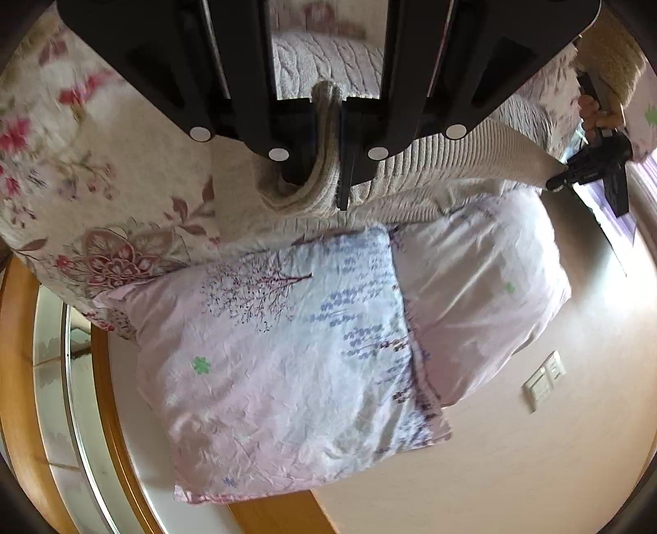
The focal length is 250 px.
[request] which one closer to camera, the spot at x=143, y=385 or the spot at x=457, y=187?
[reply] That's the spot at x=143, y=385.
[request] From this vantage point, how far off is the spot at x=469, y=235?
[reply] 41.7 cm, roughly.
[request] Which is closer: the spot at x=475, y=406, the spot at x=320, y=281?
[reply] The spot at x=320, y=281 is the nearer one.
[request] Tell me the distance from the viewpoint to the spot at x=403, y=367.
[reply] Depth: 35.9 cm.
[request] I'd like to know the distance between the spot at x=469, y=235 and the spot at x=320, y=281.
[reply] approx 29.6 cm
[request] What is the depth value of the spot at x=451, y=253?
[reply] The camera is 40.9 cm from the spot at x=451, y=253.
